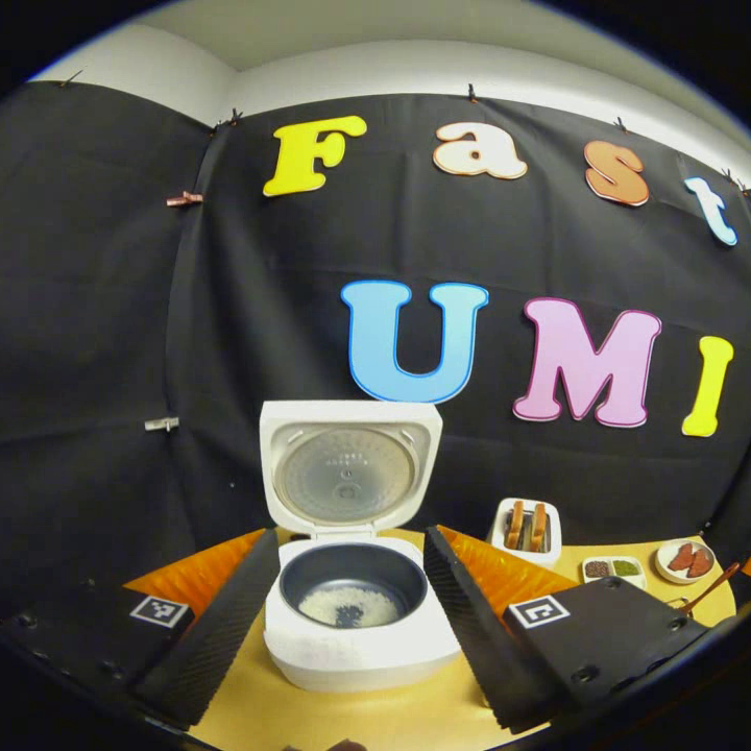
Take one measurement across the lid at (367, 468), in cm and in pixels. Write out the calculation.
True size ≈ 23.9 cm
Edge pixels: (263, 468), (431, 468)
Apparent size = 431 − 263 = 168 px
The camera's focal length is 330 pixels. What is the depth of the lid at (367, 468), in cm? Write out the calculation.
Depth = focal length × true size / apparent size = 330 × 23.9 / 168 = 46.9 cm
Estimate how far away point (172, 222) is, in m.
0.752
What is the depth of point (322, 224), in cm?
74.2
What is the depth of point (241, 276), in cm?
77.7
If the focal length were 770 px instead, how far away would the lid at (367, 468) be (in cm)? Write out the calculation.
Depth = focal length × true size / apparent size = 770 × 23.9 / 168 = 109.5 cm
